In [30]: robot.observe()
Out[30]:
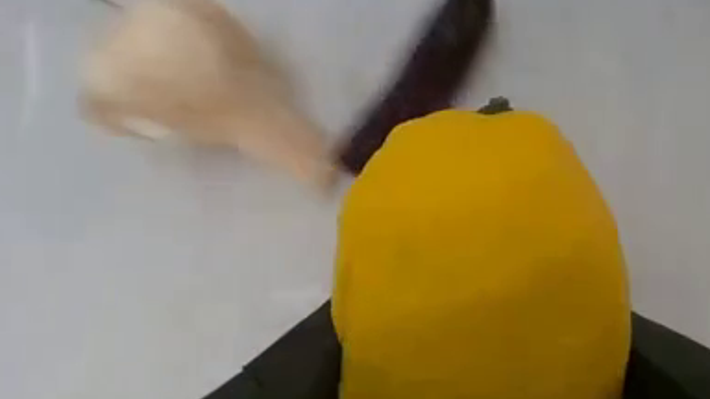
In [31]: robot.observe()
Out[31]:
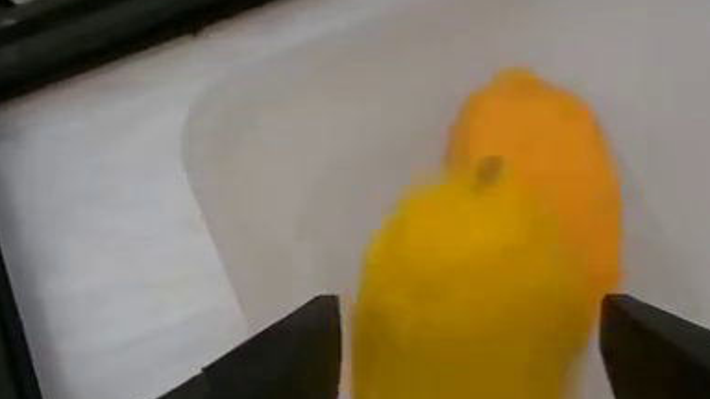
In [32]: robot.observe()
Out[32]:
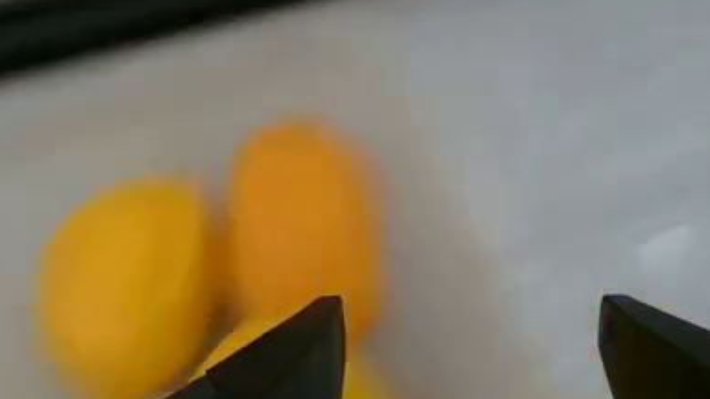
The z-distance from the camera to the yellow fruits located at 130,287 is 6.4 in.
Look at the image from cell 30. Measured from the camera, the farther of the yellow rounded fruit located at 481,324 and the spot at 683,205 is the spot at 683,205.
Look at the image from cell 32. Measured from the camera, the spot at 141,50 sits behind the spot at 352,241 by 2.6 in.
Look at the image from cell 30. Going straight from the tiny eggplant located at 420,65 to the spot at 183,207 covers 3.2 in.
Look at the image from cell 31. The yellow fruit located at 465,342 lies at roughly 4.5 in from the camera.
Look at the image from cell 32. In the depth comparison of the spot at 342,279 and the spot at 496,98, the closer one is the spot at 342,279.
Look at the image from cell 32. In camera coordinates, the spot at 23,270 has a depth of 8.2 in.
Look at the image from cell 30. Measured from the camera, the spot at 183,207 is 7.2 in away.
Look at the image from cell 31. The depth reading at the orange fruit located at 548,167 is 5.8 in.
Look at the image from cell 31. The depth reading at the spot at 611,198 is 6.0 in.
